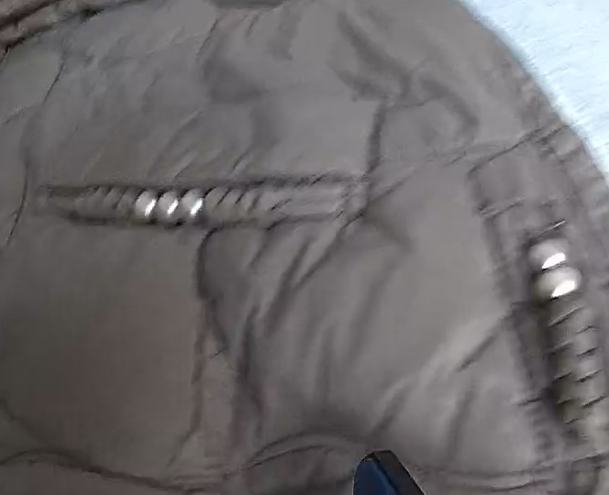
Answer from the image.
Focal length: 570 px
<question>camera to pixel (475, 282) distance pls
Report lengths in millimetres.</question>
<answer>Around 153 mm.</answer>
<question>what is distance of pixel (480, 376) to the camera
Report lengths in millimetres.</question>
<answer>It's about 141 mm away.</answer>
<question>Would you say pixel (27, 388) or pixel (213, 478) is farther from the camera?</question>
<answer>Pixel (27, 388) is the farther one.</answer>
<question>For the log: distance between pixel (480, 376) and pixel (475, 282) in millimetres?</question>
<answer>About 26 mm, straight-line.</answer>
